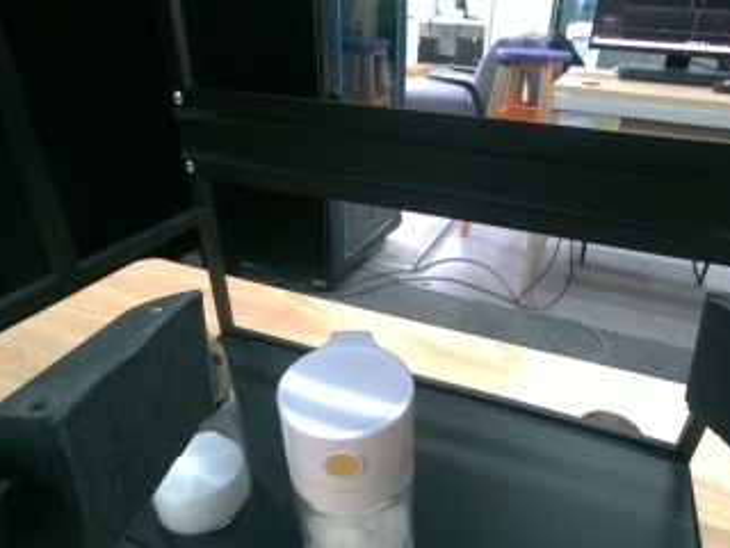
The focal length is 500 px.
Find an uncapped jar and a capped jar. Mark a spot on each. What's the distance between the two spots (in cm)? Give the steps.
Uncapped jar: at (199, 480), depth ≈ 26.7 cm
Capped jar: at (345, 441), depth ≈ 19.4 cm
Offset in the image plane ≈ 10.0 cm
Depth offset = 26.7 − 19.4 = 7.3 cm
Distance = √(offset in the image plane² + depth offset²) = √(10.0² + 7.3²) = 12.4 cm
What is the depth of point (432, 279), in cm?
192.4
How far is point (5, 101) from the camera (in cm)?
24.9
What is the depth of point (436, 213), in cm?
32.2
